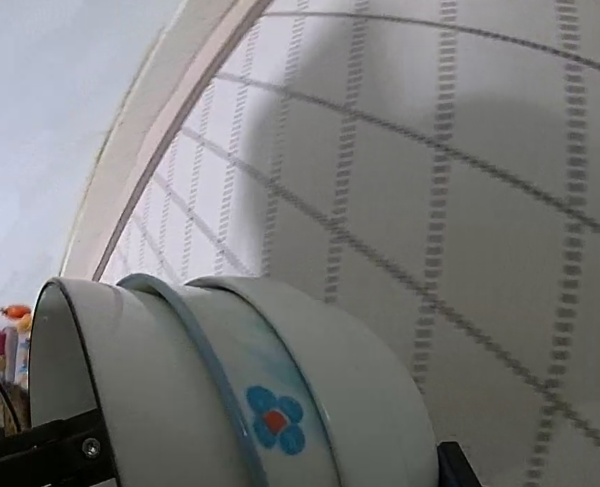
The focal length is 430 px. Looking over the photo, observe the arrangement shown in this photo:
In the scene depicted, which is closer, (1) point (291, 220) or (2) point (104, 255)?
(1) point (291, 220)

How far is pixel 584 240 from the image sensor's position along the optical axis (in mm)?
124

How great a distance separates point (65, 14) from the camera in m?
0.31

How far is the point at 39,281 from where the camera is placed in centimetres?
65.2

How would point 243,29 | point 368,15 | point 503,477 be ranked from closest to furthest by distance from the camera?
point 503,477 < point 368,15 < point 243,29

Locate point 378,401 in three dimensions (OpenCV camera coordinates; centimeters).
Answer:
(1.9, 3.8, 9.8)

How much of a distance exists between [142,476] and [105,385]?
18mm

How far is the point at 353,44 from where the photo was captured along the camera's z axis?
0.22 metres

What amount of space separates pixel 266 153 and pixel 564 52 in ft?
0.60

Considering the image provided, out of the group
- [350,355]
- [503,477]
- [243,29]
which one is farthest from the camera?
[243,29]

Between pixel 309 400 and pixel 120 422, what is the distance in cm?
4.0

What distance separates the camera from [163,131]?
42.2cm

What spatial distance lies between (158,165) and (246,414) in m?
0.39

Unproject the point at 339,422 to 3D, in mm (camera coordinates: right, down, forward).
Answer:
(8, 38, 88)

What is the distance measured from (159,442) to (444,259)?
0.428 feet

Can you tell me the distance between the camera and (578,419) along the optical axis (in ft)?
0.37

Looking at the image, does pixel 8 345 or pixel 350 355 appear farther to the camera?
pixel 8 345

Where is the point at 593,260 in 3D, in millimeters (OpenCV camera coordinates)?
(95, 1, 120)

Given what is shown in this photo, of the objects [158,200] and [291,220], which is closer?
[291,220]

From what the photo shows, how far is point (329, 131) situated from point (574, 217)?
0.445 ft

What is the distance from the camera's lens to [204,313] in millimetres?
96

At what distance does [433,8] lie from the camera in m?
0.18

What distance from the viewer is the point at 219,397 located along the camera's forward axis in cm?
8.1
